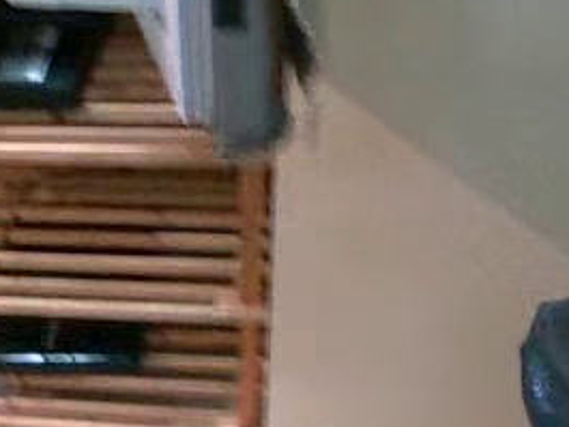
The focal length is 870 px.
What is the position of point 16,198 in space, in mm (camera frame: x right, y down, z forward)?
(-313, -18, 995)

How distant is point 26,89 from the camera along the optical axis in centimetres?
78.0

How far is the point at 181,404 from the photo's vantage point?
1039 mm

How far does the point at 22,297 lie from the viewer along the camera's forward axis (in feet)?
2.927

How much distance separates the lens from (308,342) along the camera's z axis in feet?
2.741

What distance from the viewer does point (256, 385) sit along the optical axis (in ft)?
2.957

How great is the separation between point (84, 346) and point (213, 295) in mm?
222

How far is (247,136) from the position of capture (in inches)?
12.50

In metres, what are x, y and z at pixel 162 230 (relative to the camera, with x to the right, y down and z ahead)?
(-0.137, 0.019, 0.968)

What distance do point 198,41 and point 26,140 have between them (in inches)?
19.82

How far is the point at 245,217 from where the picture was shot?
2.629 ft

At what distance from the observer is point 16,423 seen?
97.4 centimetres

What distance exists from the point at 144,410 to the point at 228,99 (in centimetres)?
73.6

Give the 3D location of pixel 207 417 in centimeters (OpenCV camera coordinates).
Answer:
(-8.7, 23.0, 97.8)

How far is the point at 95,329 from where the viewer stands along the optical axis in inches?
40.29
